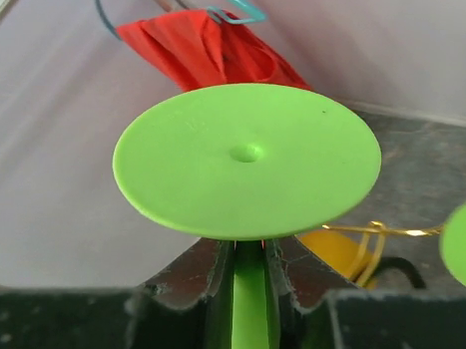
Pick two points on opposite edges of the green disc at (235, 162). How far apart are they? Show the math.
Actual size ~ 7.3 cm
Endpoints: (113, 162), (379, 162)
Apparent size = 379 - 113 = 266 px
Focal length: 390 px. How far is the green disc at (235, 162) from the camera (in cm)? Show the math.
Distance = focal length * actual size / apparent size = 390 * 7.3 / 266 = 10.7 cm
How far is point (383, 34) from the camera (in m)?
0.519
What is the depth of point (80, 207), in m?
0.773
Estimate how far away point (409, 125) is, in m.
0.664
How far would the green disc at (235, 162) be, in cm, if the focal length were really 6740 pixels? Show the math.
Distance = focal length * actual size / apparent size = 6740 * 7.3 / 266 = 185.0 cm
